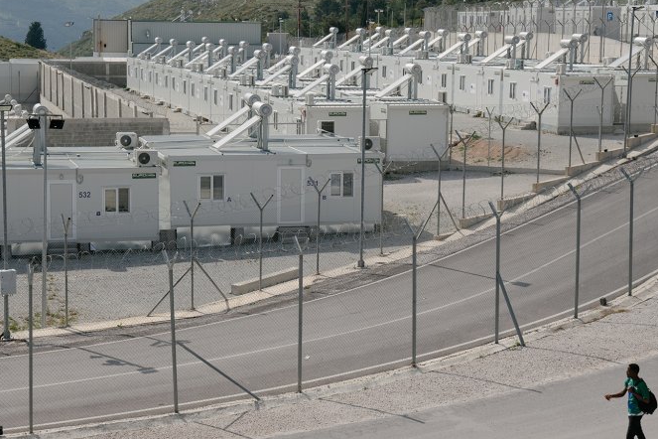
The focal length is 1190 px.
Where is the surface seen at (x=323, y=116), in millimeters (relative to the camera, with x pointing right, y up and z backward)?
(-227, 3904, -45023)

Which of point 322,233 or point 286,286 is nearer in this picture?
point 286,286

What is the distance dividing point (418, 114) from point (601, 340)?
78.2 ft

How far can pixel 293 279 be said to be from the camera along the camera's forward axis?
93.9 ft

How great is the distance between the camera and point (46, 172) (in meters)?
28.6

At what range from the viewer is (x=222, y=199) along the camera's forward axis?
33865mm

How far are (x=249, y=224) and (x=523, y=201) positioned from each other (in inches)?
320

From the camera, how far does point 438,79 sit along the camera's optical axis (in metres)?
59.6

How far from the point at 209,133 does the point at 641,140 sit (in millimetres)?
14761

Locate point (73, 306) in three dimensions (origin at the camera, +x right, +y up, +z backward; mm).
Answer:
(-5753, -1959, -26678)

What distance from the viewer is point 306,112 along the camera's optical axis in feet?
147

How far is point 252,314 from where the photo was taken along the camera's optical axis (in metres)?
25.5

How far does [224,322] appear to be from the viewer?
977 inches

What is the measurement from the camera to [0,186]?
31408 millimetres

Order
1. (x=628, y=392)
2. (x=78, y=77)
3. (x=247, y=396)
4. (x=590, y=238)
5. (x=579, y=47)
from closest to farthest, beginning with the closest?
1. (x=628, y=392)
2. (x=247, y=396)
3. (x=590, y=238)
4. (x=579, y=47)
5. (x=78, y=77)

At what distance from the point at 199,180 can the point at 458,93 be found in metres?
25.8

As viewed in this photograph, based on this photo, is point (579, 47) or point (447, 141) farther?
point (579, 47)

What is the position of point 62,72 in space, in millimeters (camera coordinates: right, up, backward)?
(-17726, 9783, -78161)

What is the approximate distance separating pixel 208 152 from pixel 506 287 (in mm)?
11254

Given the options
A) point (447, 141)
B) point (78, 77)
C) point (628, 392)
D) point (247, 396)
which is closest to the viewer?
point (628, 392)

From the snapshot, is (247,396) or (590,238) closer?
(247,396)

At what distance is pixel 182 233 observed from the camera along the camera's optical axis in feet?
109

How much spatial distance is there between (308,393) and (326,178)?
52.7 feet
